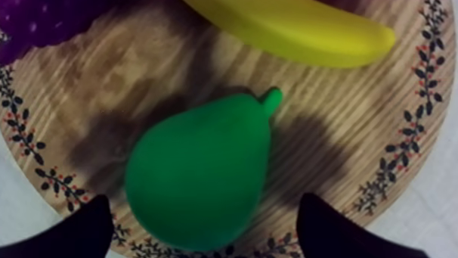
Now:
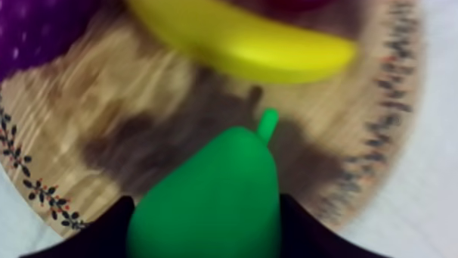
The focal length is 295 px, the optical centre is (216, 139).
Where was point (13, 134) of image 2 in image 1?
[25, 118]
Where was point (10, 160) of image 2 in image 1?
[21, 146]
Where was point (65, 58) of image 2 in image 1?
[86, 35]
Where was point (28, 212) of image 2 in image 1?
[40, 203]
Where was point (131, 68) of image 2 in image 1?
[162, 46]
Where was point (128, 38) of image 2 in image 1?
[159, 14]
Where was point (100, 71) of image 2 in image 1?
[127, 49]
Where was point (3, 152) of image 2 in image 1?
[12, 138]
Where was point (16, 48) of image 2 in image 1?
[32, 23]
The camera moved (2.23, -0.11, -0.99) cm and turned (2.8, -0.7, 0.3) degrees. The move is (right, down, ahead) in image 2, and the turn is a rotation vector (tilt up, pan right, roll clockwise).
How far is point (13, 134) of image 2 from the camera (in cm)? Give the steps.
Same point in image 1: (25, 118)
Lens distortion: too large to triangulate
Estimated depth ≈ 17.1 cm
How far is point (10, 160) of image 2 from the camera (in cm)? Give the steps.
Same point in image 1: (21, 146)
Lens distortion: too large to triangulate
Estimated depth ≈ 17.5 cm
